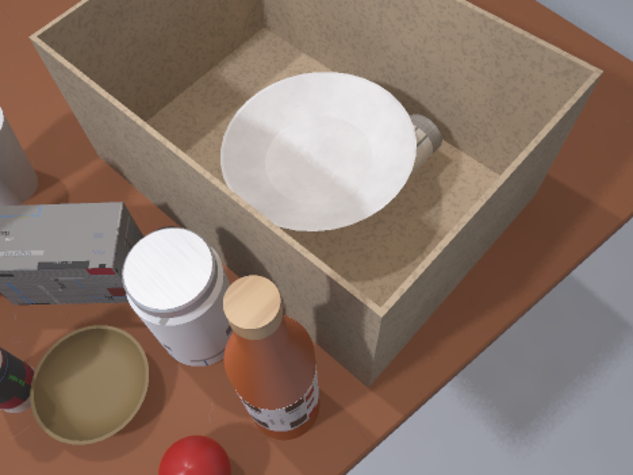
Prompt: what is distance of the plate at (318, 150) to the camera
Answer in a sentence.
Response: The estimated depth of the plate at (318, 150) from the camera is 0.576m.

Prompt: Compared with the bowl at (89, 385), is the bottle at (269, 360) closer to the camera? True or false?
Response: true

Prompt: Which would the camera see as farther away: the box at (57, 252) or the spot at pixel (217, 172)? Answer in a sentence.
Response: In this photo, of the box at (57, 252) and the spot at pixel (217, 172), the more distant one is the spot at pixel (217, 172).

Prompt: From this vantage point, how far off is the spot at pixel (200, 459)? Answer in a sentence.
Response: The distance from the camera to the spot at pixel (200, 459) comes out to 0.435m.

